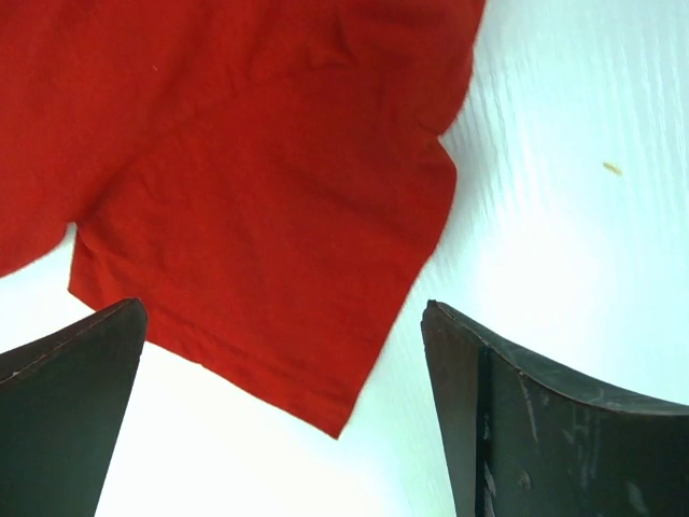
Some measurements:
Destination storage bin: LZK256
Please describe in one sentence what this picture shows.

A red fabric item, which appears to be a garment with a sleeve, lies on a pale surface between two dark gripper fingers.

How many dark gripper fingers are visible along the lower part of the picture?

Two gripper fingers

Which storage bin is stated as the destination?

LZK256

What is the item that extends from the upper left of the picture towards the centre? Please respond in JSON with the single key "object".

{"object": "red fabric item"}

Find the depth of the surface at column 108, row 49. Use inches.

7.8 inches

